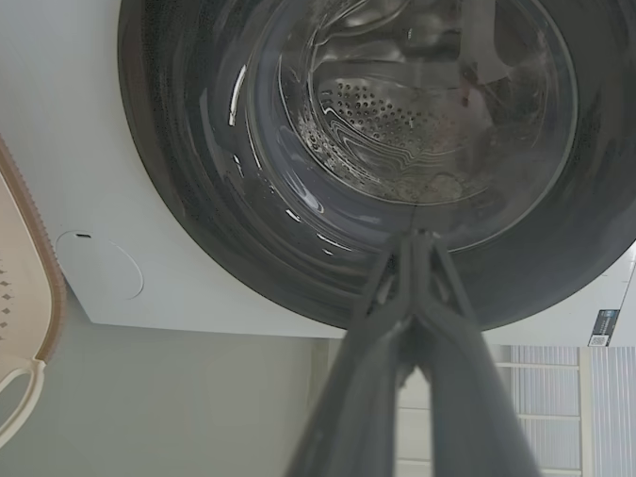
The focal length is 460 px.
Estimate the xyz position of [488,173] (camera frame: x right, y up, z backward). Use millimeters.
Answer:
(178, 68, -469)

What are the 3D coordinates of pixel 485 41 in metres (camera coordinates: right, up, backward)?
(0.150, 0.181, -0.397)

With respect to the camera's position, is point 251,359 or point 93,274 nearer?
point 93,274

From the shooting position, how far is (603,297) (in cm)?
49.4

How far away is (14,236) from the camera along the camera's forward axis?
0.483 meters

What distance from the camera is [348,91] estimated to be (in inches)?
18.87

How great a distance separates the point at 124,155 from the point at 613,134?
0.481 metres

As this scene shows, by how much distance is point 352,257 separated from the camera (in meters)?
0.522

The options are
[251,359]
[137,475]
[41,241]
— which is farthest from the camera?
[251,359]

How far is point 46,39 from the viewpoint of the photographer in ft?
1.539

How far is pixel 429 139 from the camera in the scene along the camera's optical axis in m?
0.482

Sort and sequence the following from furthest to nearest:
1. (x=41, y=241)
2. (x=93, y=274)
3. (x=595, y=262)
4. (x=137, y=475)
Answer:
(x=137, y=475) > (x=93, y=274) > (x=41, y=241) > (x=595, y=262)

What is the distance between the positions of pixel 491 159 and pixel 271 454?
131.8cm

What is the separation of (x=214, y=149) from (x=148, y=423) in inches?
25.02

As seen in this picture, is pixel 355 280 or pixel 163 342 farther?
pixel 163 342

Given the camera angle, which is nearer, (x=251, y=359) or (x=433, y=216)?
(x=433, y=216)

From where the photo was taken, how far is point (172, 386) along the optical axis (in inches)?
38.54

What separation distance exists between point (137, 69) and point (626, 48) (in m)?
0.407

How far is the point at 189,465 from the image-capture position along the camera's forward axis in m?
1.047

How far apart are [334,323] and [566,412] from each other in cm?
178.0

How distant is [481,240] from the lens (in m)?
0.484

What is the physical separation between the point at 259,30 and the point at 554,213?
326mm

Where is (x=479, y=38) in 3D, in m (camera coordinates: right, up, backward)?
(0.144, 0.184, -0.398)
